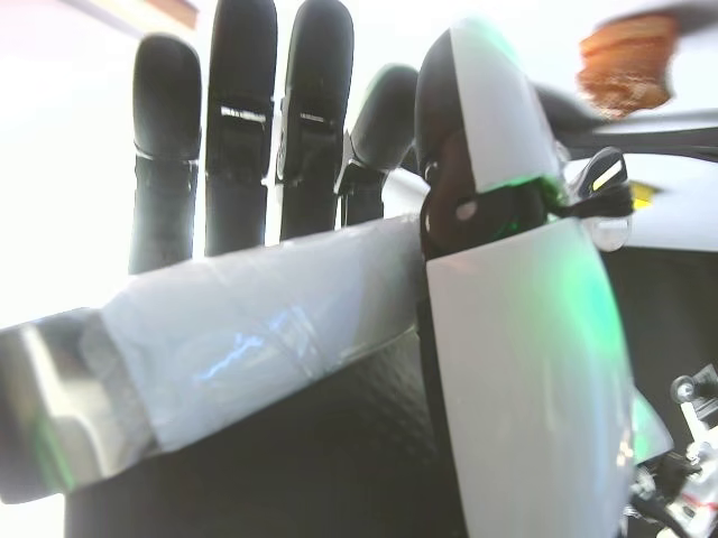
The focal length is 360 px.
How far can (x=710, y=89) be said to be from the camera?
0.587 ft

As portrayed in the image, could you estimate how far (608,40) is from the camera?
15.2 centimetres

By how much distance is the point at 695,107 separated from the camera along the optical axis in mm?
195

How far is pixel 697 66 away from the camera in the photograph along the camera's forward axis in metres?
0.167

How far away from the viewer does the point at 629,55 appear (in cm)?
14.7

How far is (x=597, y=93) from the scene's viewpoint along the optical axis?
0.162 m
